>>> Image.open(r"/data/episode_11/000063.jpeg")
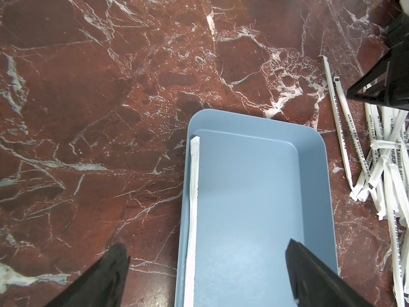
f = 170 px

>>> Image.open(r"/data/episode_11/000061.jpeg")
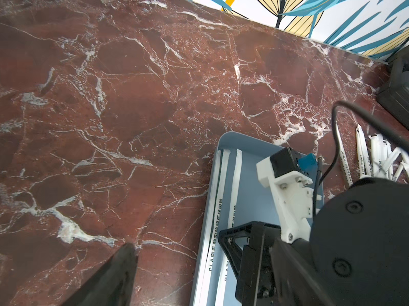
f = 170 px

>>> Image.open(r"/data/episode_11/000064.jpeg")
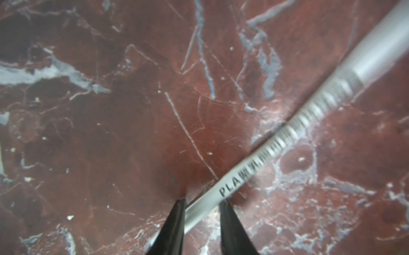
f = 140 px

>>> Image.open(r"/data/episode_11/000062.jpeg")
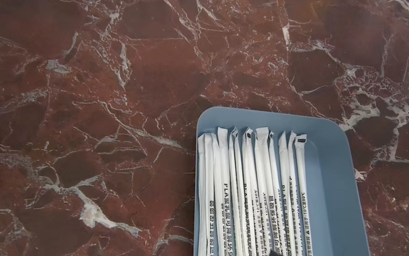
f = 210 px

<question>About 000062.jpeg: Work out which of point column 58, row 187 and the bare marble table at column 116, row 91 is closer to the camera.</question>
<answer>Point column 58, row 187.</answer>
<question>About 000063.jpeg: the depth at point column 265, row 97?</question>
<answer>About 26.8 centimeters.</answer>
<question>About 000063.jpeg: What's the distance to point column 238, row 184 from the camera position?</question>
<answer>About 22.6 centimeters.</answer>
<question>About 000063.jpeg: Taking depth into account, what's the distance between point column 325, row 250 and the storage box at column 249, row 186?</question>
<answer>About 11.6 centimeters.</answer>
